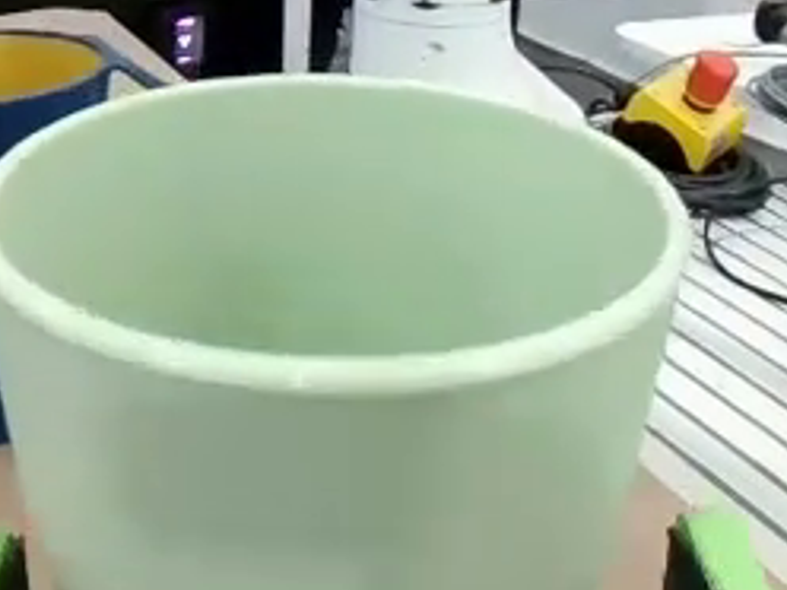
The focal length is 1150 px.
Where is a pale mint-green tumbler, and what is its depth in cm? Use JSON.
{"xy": [331, 328], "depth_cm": 18.5}
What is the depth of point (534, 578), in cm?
12.2
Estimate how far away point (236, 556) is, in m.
0.112
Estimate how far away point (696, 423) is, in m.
0.627
